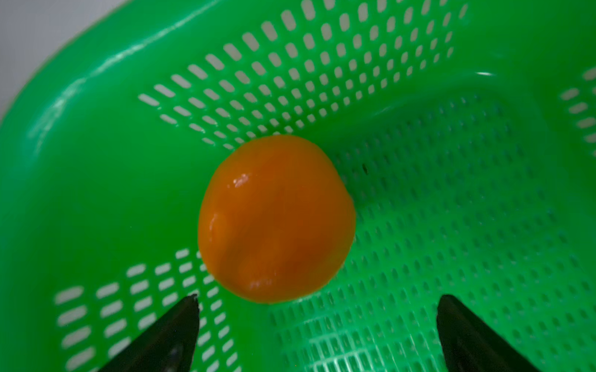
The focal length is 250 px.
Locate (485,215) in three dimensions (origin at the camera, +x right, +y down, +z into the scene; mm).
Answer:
(104, 15, 132)

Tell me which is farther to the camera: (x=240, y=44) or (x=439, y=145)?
(x=439, y=145)

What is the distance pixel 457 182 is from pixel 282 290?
0.11 metres

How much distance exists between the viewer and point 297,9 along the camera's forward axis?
8.2cm

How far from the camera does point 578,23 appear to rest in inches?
3.49

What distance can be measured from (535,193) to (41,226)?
8.73 inches

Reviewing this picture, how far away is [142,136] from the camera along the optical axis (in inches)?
4.18

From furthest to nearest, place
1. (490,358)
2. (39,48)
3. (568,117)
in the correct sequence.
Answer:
(39,48) → (568,117) → (490,358)

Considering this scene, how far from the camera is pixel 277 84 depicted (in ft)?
0.36

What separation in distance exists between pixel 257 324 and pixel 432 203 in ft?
0.42

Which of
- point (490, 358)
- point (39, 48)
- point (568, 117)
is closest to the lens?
point (490, 358)

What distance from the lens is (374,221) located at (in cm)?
14.7

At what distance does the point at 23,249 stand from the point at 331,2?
133 mm

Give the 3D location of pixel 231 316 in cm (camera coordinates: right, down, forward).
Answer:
(-3.9, 7.2, 15.5)

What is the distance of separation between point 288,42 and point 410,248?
0.394 ft

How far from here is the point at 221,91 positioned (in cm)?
10.3

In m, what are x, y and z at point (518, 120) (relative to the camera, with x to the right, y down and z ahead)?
(0.121, -0.034, 0.126)

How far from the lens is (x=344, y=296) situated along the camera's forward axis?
151mm

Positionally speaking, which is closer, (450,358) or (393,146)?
(450,358)

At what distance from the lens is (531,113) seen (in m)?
0.12

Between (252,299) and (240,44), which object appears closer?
(240,44)

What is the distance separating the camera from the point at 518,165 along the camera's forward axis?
0.417 feet

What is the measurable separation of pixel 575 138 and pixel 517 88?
0.113 feet
